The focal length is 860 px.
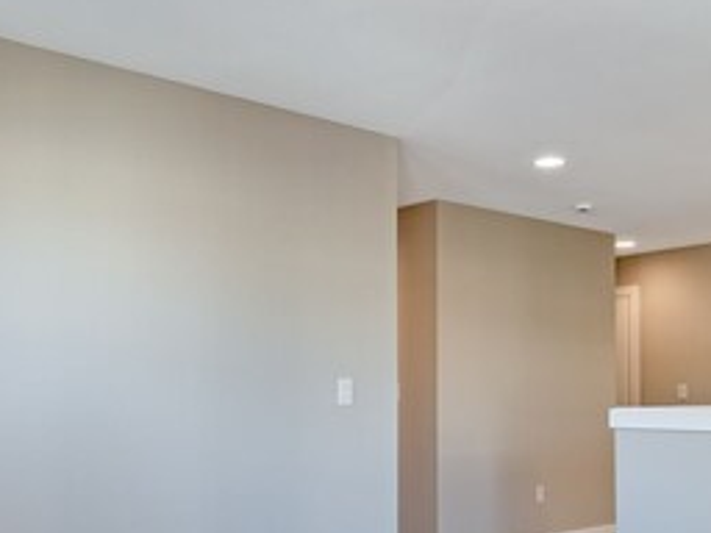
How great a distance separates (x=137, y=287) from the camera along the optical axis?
3.62 metres

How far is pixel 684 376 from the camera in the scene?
733cm

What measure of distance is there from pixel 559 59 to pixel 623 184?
6.90 ft

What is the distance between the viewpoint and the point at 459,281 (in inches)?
233

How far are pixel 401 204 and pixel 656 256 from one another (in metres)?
3.00

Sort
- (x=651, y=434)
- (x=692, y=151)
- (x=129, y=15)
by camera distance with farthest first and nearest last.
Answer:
(x=692, y=151) → (x=651, y=434) → (x=129, y=15)

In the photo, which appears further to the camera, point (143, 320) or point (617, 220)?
point (617, 220)

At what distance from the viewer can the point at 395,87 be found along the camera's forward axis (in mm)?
3875

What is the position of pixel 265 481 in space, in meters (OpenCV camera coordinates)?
(-0.41, 0.99, 3.85)

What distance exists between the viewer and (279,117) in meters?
4.16

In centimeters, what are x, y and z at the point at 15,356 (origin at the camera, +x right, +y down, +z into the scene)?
(-126, 36, 329)

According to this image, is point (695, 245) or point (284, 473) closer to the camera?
point (284, 473)

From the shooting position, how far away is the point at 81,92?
361 cm

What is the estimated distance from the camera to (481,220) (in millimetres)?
6151

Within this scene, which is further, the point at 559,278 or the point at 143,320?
the point at 559,278

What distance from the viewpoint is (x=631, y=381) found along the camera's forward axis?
25.3 ft

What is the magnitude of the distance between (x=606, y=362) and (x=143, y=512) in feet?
14.6

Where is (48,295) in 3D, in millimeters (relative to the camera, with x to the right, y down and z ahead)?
(-1162, 134, 3402)

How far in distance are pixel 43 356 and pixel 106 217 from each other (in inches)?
24.2

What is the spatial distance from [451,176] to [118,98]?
221cm

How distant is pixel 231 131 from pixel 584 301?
371cm

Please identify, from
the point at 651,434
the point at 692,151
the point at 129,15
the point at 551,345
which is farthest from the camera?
the point at 551,345

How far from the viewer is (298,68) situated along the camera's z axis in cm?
367
